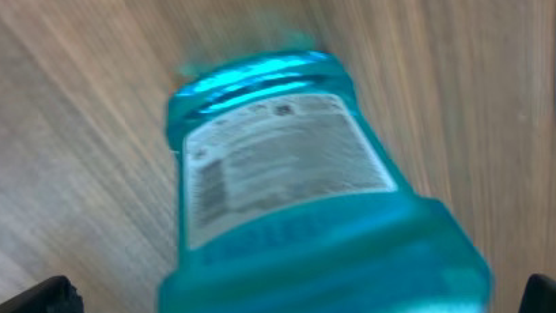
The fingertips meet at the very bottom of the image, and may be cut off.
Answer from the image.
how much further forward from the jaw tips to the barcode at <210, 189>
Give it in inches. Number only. 1.8
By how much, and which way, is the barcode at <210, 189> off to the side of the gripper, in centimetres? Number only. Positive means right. -2.7
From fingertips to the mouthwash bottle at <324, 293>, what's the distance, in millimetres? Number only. 7
